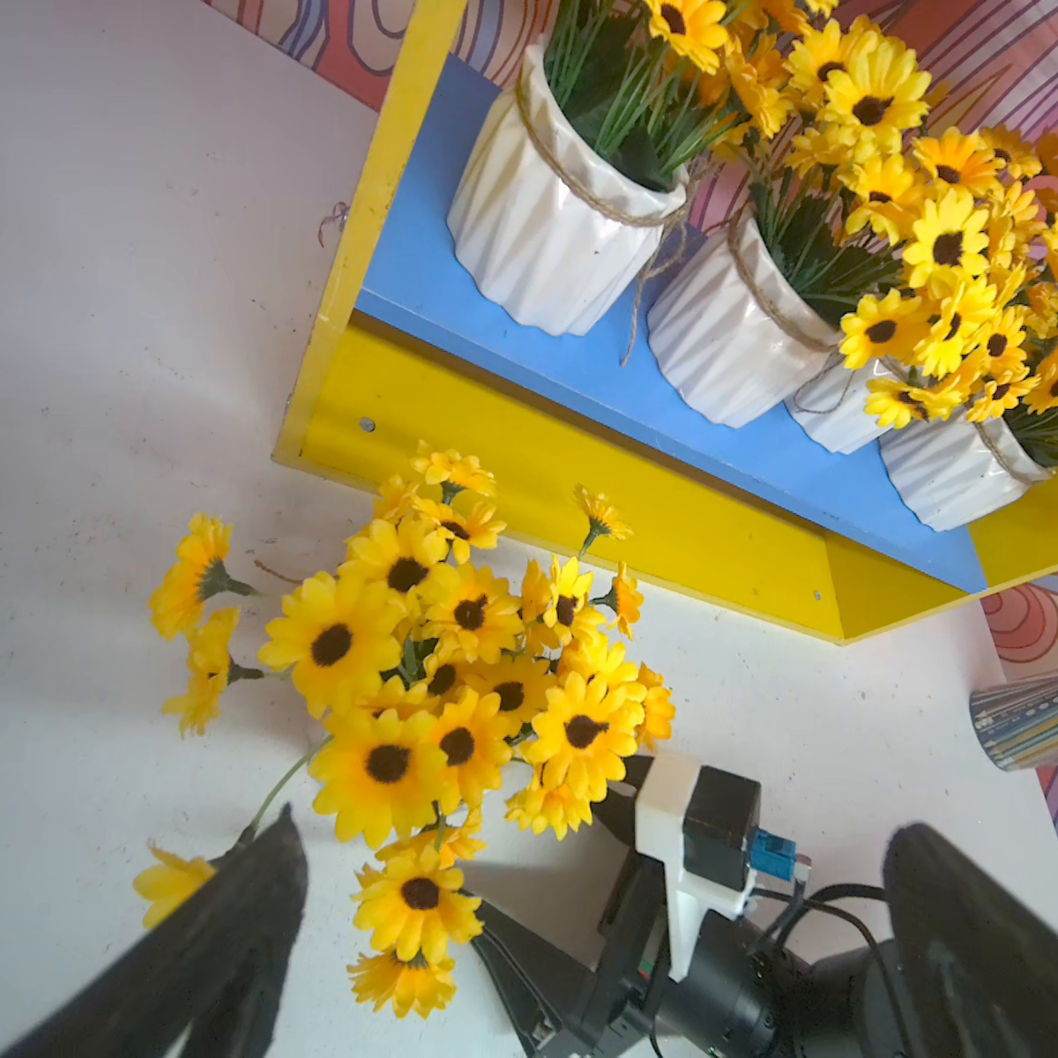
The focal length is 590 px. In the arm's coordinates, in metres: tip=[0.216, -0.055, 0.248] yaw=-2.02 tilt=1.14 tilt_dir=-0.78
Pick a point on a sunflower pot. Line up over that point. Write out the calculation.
Sunflower pot: at (555, 226)
Going straight down, the gripper lands at: (370, 885)
Gap right in the image ≈ 0.010 m
Gap up in the image ≈ 0.215 m
Image right, in the arm's axes = (cos(yaw), sin(yaw)) = (cos(-2.02), sin(-2.02)) = (-0.434, -0.901)
Image up, in the arm's axes = (-sin(yaw), cos(yaw)) = (0.901, -0.434)
Move = gap right × image right + gap up × image up = 0.010 × (-0.434, -0.901) + 0.215 × (0.901, -0.434) = (0.189, -0.102) m
Goal = tip + move = (0.216, -0.055) + (0.189, -0.102) = (0.405, -0.157) m
Distance to move = √(0.189² + (-0.102)²) = 0.215 m
Already lined up (within 0.02 m)? 0.215 ≥ 0.02, so no
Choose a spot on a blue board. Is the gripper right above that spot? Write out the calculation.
Blue board: at (420, 292)
Going straight down, the gripper lands at: (370, 885)
Gap right in the image ≈ -0.027 m, after correcting for the viewing angle (in raw pixels, the point is right of the landing spot)
Gap up in the image ≈ 0.205 m
Image right, in the arm's axes = (cos(yaw), sin(yaw)) = (cos(-2.02), sin(-2.02)) = (-0.434, -0.901)
Image up, in the arm's axes = (-sin(yaw), cos(yaw)) = (0.901, -0.434)
Move = gap right × image right + gap up × image up = -0.027 × (-0.434, -0.901) + 0.205 × (0.901, -0.434) = (0.196, -0.065) m
Goal = tip + move = (0.216, -0.055) + (0.196, -0.065) = (0.412, -0.120) m
Distance to move = √(0.196² + (-0.065)²) = 0.206 m
Lined up (within 0.02 m)? 0.206 ≥ 0.02, so no
